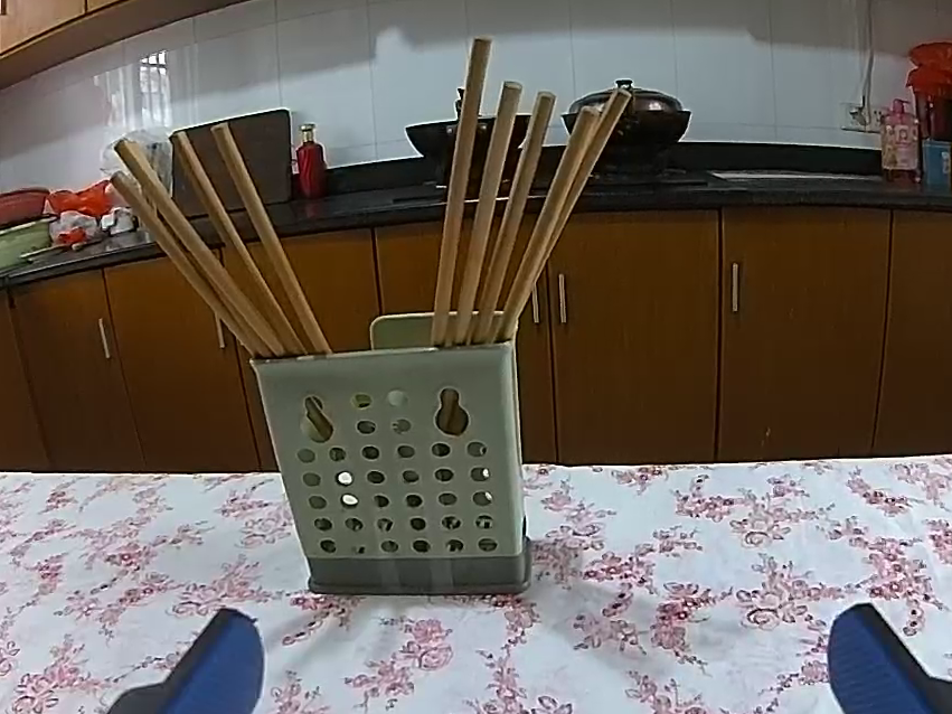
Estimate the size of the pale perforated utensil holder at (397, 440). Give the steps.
Physical size ~ 15.3 cm
Edges: (381, 318), (401, 592)
Size in pixels = sqrt((401 - 381)**2 + (592 - 318)**2) = 275 px
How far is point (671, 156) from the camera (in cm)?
184.9
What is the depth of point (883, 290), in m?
1.44
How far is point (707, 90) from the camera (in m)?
1.79
